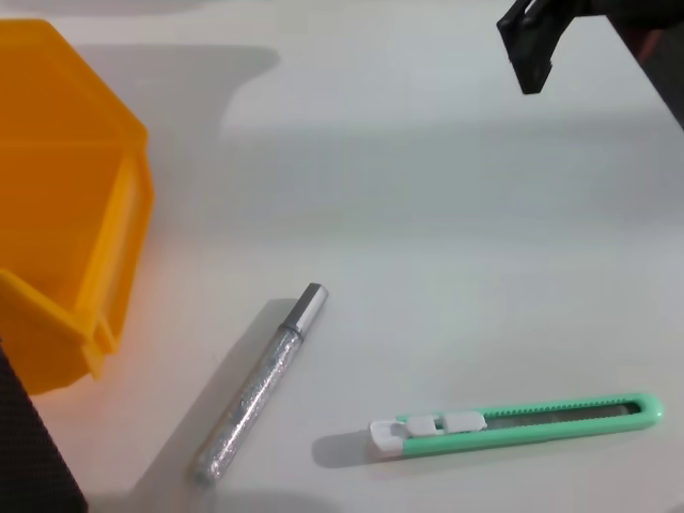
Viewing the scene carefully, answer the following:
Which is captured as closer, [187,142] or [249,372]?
[249,372]

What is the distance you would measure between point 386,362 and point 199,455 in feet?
0.307

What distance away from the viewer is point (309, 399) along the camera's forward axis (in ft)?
0.958

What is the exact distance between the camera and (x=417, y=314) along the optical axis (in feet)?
1.074

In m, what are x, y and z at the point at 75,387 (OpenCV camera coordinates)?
(-0.117, 0.058, 0.296)

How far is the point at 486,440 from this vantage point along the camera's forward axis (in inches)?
10.62

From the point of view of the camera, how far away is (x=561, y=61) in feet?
1.670

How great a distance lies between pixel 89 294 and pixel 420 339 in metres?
0.152

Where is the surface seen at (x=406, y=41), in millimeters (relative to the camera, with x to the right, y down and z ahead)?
(58, -177, 531)

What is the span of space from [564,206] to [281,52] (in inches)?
10.10

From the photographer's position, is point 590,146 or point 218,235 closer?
point 218,235

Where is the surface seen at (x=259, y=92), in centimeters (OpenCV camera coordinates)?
(-5.5, -12.2, 47.5)

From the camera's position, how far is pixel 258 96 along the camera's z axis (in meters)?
0.470

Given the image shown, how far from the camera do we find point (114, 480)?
265 millimetres

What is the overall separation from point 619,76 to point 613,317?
9.77 inches

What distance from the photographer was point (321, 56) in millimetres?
513

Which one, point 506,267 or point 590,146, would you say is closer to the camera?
point 506,267

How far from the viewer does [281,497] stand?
0.260m

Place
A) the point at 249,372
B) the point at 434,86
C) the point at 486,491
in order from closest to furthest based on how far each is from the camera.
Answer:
the point at 486,491, the point at 249,372, the point at 434,86

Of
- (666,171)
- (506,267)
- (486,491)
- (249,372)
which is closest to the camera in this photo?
(486,491)

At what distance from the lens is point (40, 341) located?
24.1cm

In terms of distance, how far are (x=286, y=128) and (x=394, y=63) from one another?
0.389 feet

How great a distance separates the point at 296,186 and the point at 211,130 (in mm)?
84
